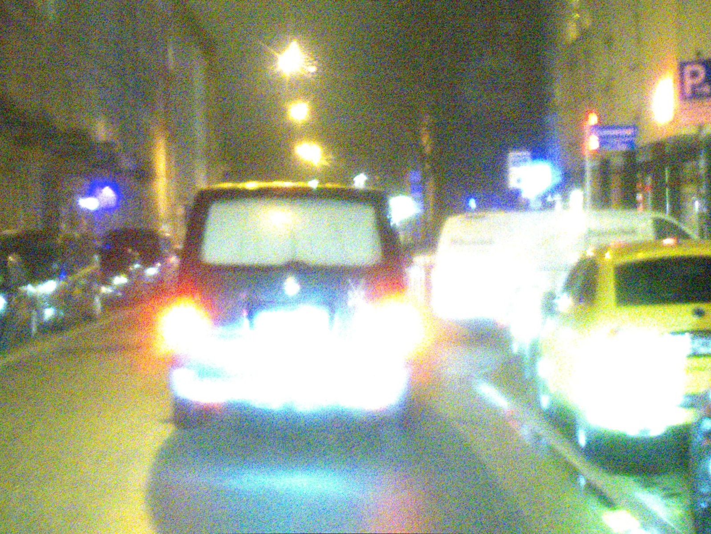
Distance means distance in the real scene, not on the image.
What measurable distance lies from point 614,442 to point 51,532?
407 cm

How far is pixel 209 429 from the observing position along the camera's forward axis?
439 inches

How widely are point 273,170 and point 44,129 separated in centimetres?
3446

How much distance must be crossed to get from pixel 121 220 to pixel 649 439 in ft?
175

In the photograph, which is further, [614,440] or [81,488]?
[614,440]

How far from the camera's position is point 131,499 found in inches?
357

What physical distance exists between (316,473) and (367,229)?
184 centimetres

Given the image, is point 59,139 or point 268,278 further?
point 59,139

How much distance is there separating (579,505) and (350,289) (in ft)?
8.86

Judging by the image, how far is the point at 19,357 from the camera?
22.2m

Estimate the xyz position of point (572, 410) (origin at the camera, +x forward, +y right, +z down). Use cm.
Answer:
(1040, 148, 97)

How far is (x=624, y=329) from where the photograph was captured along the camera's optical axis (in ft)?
33.9

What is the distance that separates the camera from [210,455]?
10.9 m

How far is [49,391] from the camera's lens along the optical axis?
52.0 feet

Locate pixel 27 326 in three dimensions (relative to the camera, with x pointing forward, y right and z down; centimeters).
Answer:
(2274, -491, 89)

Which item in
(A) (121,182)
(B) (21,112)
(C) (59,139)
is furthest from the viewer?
(A) (121,182)

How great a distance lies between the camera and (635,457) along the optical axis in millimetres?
10326

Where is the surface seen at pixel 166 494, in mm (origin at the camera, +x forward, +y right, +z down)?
(9132, -1132, 1352)

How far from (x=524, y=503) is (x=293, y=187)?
10.4 feet

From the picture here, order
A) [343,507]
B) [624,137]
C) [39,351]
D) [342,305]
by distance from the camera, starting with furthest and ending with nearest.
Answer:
[39,351] → [624,137] → [342,305] → [343,507]

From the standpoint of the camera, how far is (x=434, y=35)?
53.0m

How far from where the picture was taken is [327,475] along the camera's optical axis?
10.4m
